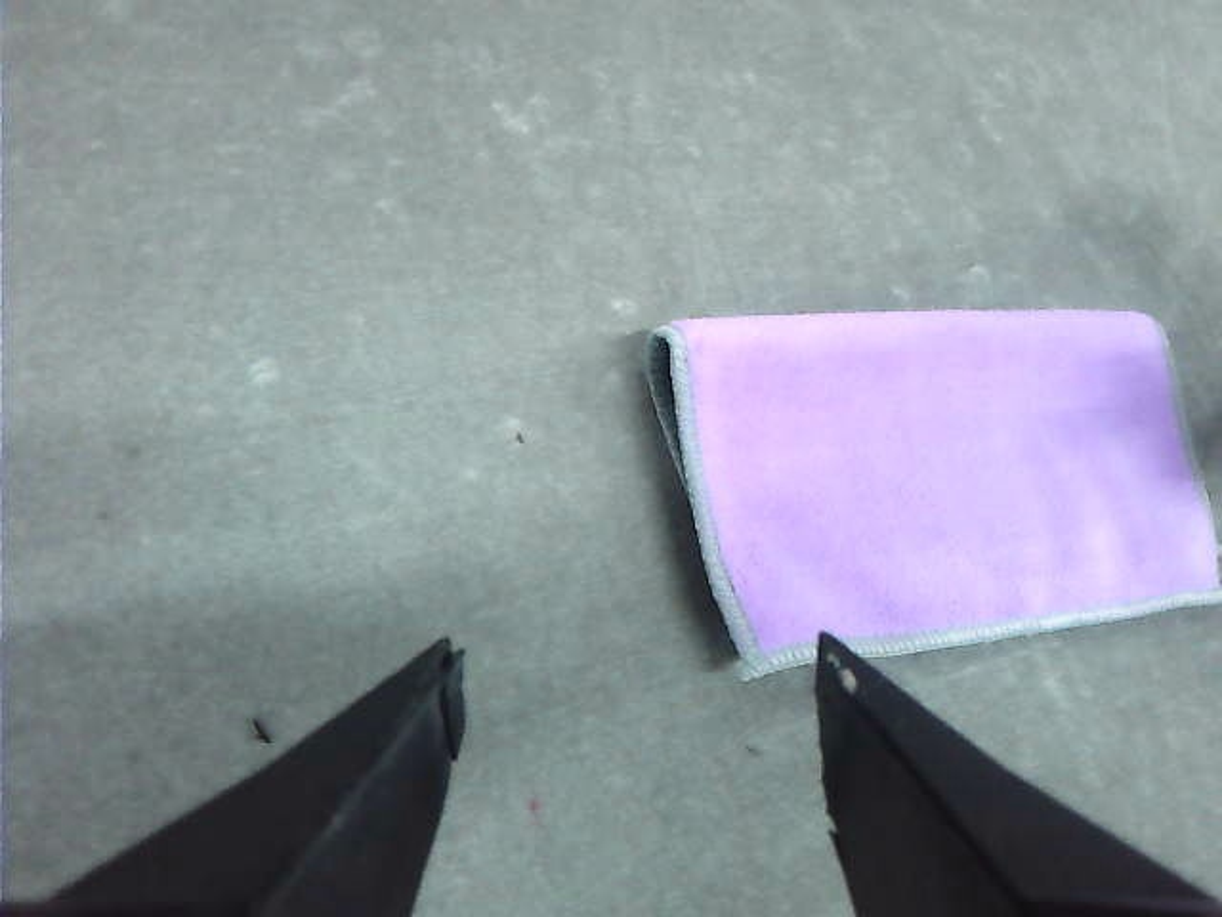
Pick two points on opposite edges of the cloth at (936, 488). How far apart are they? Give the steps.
True span ≈ 12.7 cm
Edge pixels: (909, 312), (961, 642)
Apparent span = √((961 − 909)² + (642 − 312)²) = 334 px
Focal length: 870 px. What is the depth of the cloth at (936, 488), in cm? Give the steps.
Distance = focal length × true span ÷ apparent span = 870 × 12.7 ÷ 334 = 33.1 cm
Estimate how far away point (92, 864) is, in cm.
20.7
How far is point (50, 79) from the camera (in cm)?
29.5
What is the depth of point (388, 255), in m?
0.31
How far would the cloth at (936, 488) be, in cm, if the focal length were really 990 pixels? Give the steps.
Distance = focal length × true span ÷ apparent span = 990 × 12.7 ÷ 334 = 37.6 cm
